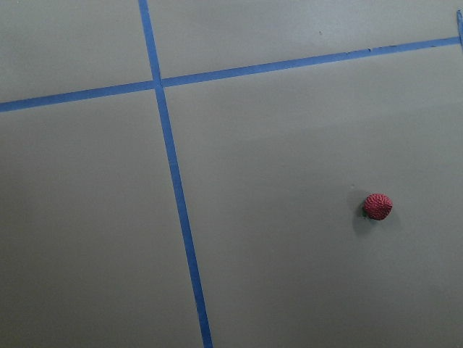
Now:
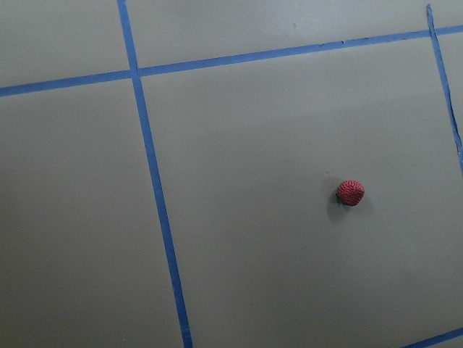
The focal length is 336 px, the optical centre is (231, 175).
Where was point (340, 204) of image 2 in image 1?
[366, 217]
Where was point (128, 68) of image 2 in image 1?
[151, 79]
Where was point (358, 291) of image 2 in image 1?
[384, 308]
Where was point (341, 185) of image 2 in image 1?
[368, 199]
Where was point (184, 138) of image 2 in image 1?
[207, 149]
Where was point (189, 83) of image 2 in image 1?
[212, 94]
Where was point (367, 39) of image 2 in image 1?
[394, 47]
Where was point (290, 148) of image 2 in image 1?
[315, 160]
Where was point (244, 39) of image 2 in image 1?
[269, 48]
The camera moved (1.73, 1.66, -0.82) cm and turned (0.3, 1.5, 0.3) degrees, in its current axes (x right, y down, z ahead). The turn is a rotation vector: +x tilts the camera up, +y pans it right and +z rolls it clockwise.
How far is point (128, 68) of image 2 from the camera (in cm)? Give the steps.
In image 1: (151, 79)
Lens distortion: small
With the camera's turn undone = (151, 79) rotated by (-0.3, -1.5, -0.3) degrees = (141, 81)
Shift in x = 141 − 128 = 13 px
Pixels from centre = 141 − 231 = -90 px
Depth = (focal length × move right − pixels from centre × move ahead) / shift = (336 × 1.73 − (-90) × (-0.82)) / 13 = (581.28 − 73.8) / 13 = 507.48 / 13 = 39.0 cm
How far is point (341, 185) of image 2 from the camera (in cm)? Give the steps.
In image 1: (368, 199)
Lens distortion: small
With the camera's turn undone = (368, 199) rotated by (-0.3, -1.5, -0.3) degrees = (358, 200)
Shift in x = 358 − 341 = 17 px
Pixels from centre = 358 − 231 = 127 px
Depth = (focal length × move right − pixels from centre × move ahead) / shift = (336 × 1.73 − 127 × (-0.82)) / 17 = (581.28 − (-104.14)) / 17 = 685.42 / 17 = 40.3 cm
